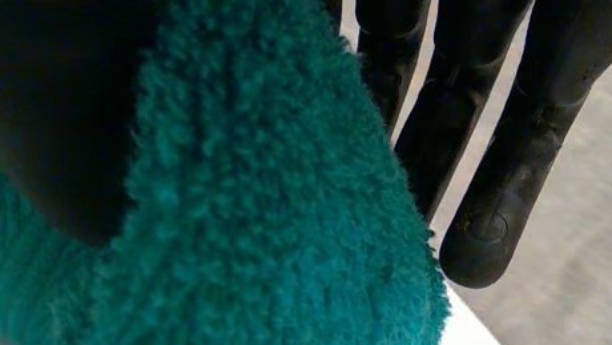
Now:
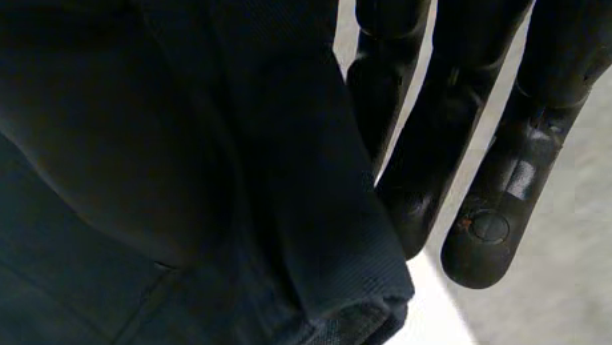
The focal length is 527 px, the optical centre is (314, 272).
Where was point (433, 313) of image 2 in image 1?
out of view
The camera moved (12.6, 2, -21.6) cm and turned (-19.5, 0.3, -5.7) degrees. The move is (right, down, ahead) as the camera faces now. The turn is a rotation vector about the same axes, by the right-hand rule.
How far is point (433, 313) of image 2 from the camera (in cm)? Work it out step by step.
Match in image 1: out of view, so can't triangulate
Depth by eye: about 76.7 cm
